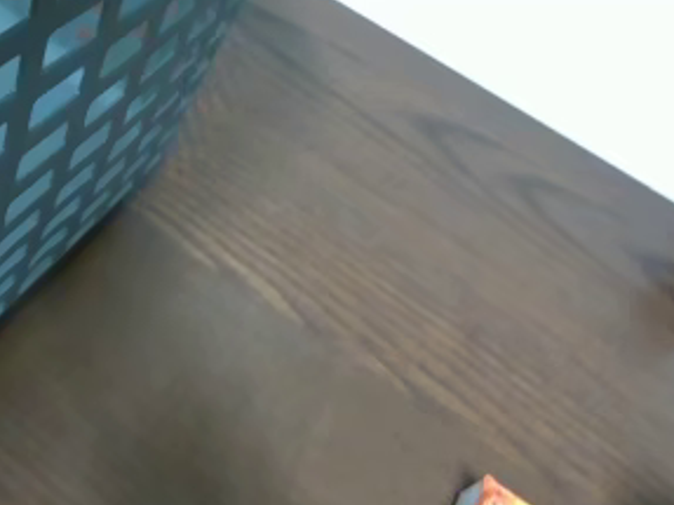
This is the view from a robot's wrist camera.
Q1. From where this photo was taken, how far away is the spot at column 428, row 301?
A1. 50.3 centimeters.

Q2. From where this photo was taken, how far away is the spot at column 400, row 409?
A2. 43.9 centimeters.

Q3. From where this photo was taken, how far away is the spot at column 132, row 421?
A3. 36.2 centimeters.

Q4. From where this photo was taken, how far away is the spot at column 217, row 24?
A4. 32.5 centimeters.

Q5. From where this photo was taken, how far away is the spot at column 123, row 313?
A5. 39.8 centimeters.

Q6. From where this photo was taken, how far away is the spot at column 618, row 257?
A6. 61.7 centimeters.

Q7. Looking at this photo, what's the depth of the spot at column 261, row 292?
A7. 44.8 centimeters.

